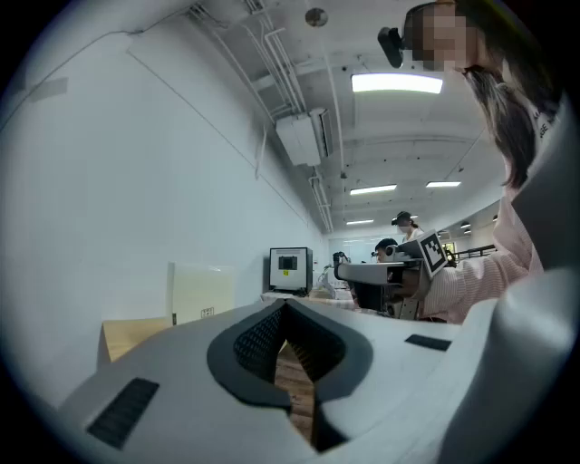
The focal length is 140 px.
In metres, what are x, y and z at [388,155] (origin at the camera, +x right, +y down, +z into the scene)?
(2.564, -1.983, 2.824)

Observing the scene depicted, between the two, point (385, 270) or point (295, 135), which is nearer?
point (385, 270)

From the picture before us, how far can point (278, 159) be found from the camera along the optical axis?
2.119 meters

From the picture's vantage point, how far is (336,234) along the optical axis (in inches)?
233.95

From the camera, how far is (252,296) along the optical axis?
4.100 feet

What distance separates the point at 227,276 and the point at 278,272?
3.085 feet

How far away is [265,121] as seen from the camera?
1.529 metres

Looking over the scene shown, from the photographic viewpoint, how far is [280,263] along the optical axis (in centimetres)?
135.1

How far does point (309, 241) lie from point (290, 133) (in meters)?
2.652

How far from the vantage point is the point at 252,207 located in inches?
53.65

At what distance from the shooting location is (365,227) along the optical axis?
18.487ft

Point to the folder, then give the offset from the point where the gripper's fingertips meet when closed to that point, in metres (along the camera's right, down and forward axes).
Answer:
(201, 291), offset (-0.267, 0.123, 0.234)

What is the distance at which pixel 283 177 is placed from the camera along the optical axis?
2239 mm

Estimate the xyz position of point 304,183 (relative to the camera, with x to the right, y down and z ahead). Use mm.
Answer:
(420, -1315, 3597)

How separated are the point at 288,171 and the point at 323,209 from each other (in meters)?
1.863

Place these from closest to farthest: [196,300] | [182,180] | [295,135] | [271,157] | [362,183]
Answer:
[196,300], [182,180], [295,135], [271,157], [362,183]

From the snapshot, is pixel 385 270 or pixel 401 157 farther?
pixel 401 157

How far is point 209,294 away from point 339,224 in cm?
609.0
